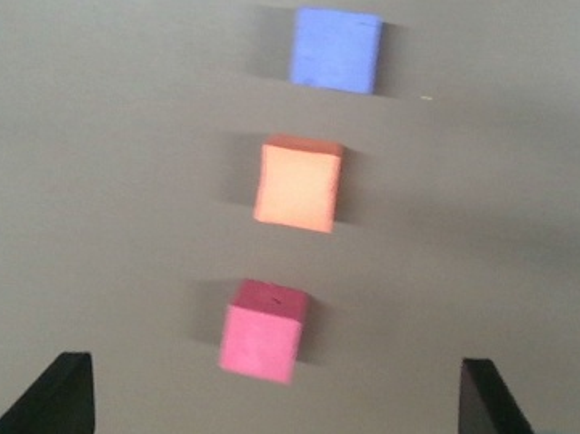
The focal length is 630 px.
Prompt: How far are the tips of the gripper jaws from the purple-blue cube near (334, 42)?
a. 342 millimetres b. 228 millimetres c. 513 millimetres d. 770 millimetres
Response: a

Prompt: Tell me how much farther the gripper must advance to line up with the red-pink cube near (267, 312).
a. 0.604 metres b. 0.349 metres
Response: b

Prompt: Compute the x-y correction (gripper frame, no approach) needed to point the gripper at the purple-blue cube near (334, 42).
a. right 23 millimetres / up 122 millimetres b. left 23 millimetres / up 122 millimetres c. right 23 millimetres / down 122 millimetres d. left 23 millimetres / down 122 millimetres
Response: a

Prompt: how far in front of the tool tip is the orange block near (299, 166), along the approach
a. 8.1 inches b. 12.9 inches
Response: b

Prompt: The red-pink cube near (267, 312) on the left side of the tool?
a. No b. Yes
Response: b

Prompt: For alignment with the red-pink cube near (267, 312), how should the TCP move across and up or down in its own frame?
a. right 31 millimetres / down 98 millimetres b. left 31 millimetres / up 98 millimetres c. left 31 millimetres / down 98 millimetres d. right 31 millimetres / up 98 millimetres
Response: c

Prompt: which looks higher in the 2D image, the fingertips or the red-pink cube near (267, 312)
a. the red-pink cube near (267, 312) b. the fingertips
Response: a

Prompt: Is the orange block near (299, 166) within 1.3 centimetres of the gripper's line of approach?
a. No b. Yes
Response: a

